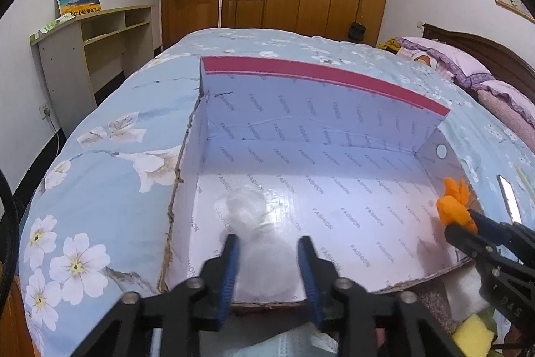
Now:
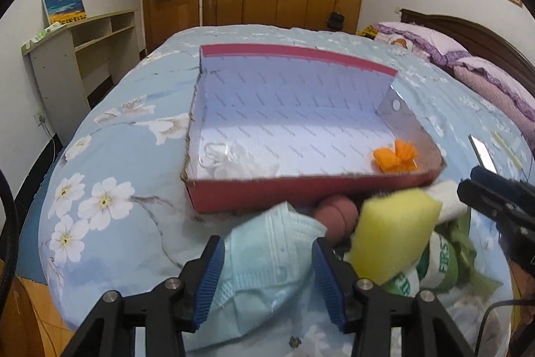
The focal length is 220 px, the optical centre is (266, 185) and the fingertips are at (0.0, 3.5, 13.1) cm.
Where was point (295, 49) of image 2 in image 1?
[332, 71]
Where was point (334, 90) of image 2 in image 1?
[373, 127]
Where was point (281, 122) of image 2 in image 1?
[306, 170]
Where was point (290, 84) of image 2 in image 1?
[321, 116]
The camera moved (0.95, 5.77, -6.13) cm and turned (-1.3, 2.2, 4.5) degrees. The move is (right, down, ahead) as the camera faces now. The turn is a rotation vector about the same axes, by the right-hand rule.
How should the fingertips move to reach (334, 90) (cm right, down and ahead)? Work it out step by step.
Match in image 1: (373, 127)
Lens distortion: too large to triangulate
Estimated depth ≈ 28.4 cm
Right of the camera ≈ 9.7 cm
Down from the camera ≈ -13.6 cm
Offset = (right, down, depth) − fingertips = (9.7, -13.6, 28.4) − (0.0, 3.5, 13.1) = (9.7, -17.1, 15.3) cm
Between the fingers? no
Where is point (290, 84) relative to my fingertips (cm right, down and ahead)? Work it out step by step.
Match in image 1: (321, 116)
Lens distortion: too large to triangulate
Estimated depth ≈ 27.0 cm
Right of the camera ≈ 3.3 cm
Down from the camera ≈ -13.5 cm
Offset = (right, down, depth) − fingertips = (3.3, -13.5, 27.0) − (0.0, 3.5, 13.1) = (3.3, -17.0, 13.9) cm
Between the fingers? no
